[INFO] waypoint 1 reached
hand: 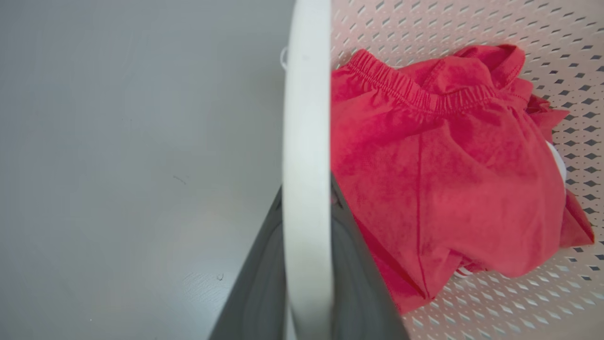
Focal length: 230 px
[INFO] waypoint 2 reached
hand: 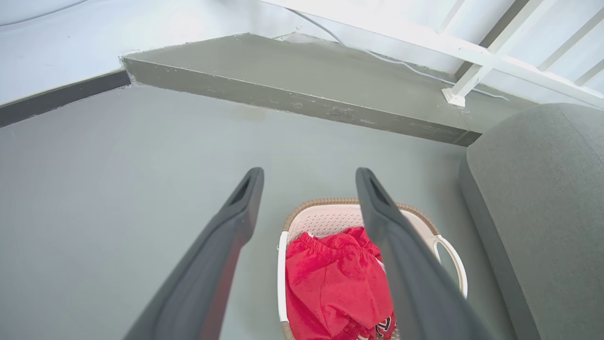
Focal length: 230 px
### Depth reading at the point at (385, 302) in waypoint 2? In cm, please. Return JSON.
{"result_cm": 34.2}

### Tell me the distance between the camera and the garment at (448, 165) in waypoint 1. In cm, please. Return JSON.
{"result_cm": 12.7}

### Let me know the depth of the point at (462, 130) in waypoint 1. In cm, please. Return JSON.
{"result_cm": 13.8}

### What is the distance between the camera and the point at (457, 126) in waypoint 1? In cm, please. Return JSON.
{"result_cm": 14.1}

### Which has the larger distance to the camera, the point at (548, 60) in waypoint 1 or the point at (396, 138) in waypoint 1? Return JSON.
{"result": "point at (548, 60) in waypoint 1"}

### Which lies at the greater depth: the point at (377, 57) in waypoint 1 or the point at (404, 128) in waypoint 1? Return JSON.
{"result": "point at (377, 57) in waypoint 1"}

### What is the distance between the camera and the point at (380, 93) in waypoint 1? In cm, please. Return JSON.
{"result_cm": 15.3}

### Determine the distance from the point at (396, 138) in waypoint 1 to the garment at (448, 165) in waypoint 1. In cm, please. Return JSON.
{"result_cm": 3.4}

